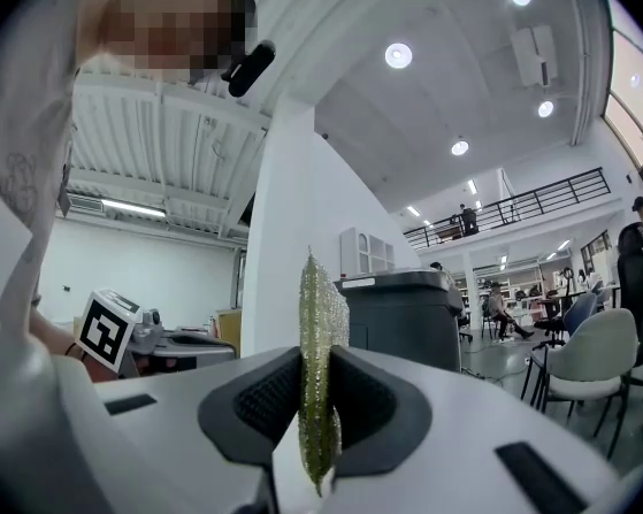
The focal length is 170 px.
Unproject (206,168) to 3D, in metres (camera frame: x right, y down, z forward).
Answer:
(-1.514, -1.189, 1.917)

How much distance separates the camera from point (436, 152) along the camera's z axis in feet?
13.259

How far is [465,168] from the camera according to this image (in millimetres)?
4113

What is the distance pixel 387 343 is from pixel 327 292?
52.7 centimetres

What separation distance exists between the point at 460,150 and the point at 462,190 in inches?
50.95

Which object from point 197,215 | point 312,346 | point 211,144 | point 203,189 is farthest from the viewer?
point 197,215

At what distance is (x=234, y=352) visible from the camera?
7.43 inches

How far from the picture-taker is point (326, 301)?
0.368 ft

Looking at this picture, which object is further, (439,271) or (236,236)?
(236,236)

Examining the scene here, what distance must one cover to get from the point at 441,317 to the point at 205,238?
399.0 centimetres

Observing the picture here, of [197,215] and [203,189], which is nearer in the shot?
[203,189]

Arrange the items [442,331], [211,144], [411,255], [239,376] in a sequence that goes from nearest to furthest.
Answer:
[239,376], [442,331], [211,144], [411,255]

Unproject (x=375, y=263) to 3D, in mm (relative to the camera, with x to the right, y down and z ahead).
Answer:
(716, 89, 2251)

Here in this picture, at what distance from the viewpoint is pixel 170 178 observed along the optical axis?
76.53 inches

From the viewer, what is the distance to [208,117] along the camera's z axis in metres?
1.262

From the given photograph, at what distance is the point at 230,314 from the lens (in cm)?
143.6

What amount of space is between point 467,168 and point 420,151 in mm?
1637

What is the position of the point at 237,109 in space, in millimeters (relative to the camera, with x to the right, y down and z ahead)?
(-730, -1312, 1186)

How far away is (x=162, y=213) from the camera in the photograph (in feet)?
7.117

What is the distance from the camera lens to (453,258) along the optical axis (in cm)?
440.9

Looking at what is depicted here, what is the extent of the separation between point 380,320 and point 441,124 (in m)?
5.283

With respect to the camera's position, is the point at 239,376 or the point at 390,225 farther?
the point at 390,225

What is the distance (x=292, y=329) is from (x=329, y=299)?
0.588m
